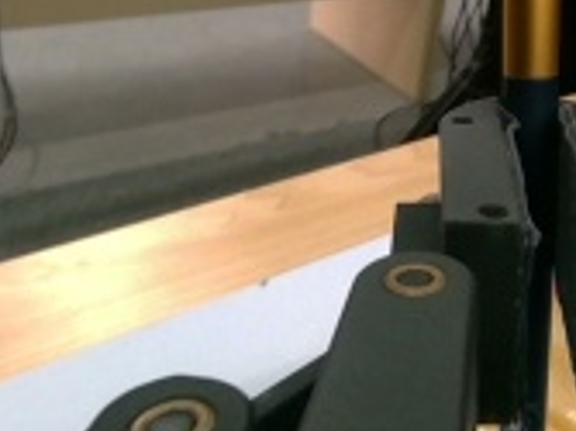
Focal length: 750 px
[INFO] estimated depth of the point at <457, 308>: 7 cm
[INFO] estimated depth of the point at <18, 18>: 147 cm
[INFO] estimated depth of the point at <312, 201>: 49 cm
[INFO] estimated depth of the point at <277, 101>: 202 cm
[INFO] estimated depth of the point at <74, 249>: 44 cm
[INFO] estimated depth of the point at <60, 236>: 156 cm
